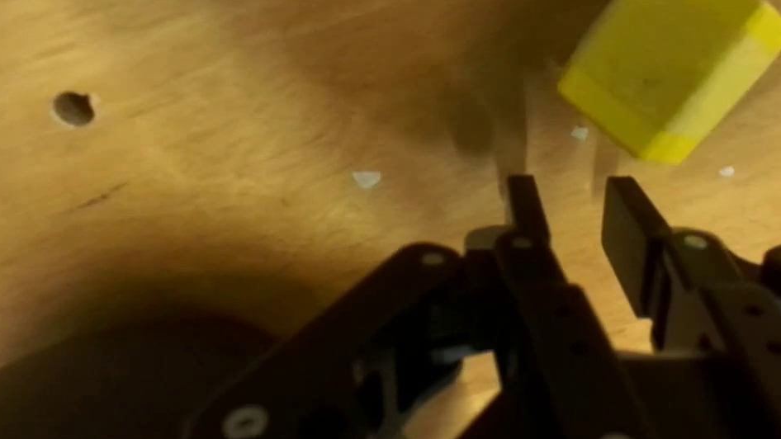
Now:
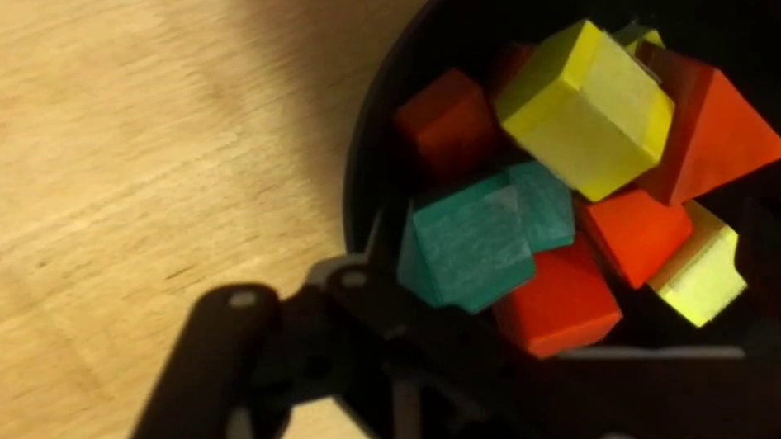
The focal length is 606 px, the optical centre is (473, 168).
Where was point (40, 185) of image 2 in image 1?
out of view
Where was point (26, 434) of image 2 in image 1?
out of view
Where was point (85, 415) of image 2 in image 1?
out of view
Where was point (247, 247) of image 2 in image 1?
out of view
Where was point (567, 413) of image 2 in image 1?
on the gripper
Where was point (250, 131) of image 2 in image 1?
out of view
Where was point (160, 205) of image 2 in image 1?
out of view
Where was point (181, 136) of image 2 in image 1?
out of view
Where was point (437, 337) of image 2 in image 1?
on the gripper
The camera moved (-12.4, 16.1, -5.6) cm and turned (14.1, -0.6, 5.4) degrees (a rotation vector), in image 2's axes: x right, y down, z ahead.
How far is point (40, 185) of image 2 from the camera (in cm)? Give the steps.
In image 1: out of view, so can't triangulate
Depth: about 21.9 cm
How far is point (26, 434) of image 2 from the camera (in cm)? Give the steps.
In image 1: out of view, so can't triangulate
Depth: about 24.4 cm
